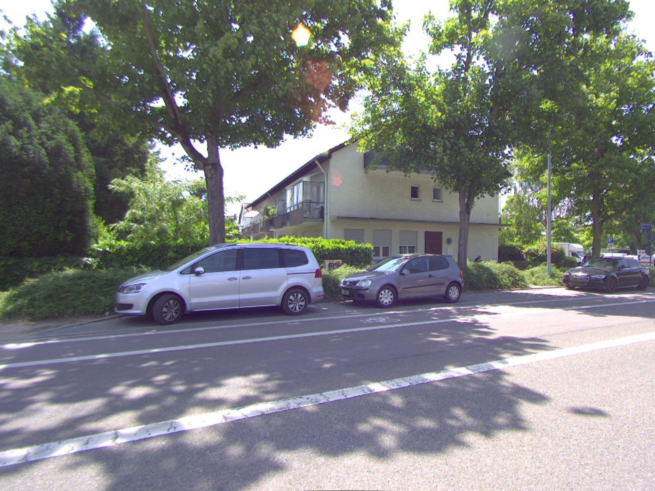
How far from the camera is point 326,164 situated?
23076 mm

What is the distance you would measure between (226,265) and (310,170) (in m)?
17.6

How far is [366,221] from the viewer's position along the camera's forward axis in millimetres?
23595

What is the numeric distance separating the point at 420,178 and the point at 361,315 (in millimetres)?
17235

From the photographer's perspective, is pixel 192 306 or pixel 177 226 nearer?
pixel 192 306

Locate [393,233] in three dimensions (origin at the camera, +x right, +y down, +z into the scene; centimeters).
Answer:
(400, -71, 2419)

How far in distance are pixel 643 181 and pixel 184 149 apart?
23224 mm

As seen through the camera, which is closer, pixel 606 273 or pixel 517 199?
pixel 606 273

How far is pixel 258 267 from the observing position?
31.3ft

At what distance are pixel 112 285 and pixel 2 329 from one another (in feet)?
8.68

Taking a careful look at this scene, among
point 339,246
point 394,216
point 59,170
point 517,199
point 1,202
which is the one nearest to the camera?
point 1,202

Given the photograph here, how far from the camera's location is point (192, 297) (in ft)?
29.1

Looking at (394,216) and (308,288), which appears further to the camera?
(394,216)

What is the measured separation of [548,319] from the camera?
27.5 feet

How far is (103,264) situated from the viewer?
1380 centimetres

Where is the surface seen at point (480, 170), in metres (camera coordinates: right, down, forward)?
(6.03, -2.81, 15.53)

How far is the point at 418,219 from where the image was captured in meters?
23.7

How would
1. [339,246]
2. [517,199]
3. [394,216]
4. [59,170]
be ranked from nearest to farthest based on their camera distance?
[59,170] < [339,246] < [394,216] < [517,199]

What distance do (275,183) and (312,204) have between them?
1056 cm

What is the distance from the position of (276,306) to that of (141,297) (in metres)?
3.43

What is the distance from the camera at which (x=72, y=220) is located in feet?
45.6

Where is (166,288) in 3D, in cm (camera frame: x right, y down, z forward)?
(-338, 86, 865)

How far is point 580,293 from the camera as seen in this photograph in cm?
1441
